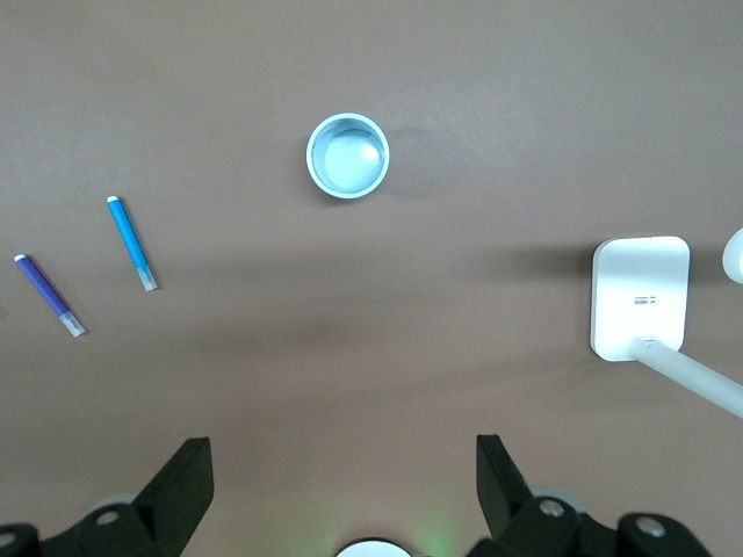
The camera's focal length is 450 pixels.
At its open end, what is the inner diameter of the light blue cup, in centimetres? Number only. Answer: 8.1
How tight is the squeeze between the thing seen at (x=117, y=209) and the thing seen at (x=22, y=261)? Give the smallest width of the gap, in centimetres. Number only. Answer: 11.2
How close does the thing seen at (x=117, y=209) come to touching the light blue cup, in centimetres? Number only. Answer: 26.2
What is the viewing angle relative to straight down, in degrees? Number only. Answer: 13
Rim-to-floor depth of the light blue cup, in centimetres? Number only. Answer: 9.0
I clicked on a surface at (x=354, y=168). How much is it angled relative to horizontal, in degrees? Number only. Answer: 1
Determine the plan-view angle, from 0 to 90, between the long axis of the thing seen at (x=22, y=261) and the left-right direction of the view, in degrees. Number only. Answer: 60
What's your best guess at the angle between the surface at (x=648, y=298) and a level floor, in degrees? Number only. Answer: 2
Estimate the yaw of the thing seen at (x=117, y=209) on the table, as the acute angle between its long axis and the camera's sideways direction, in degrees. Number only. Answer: 73
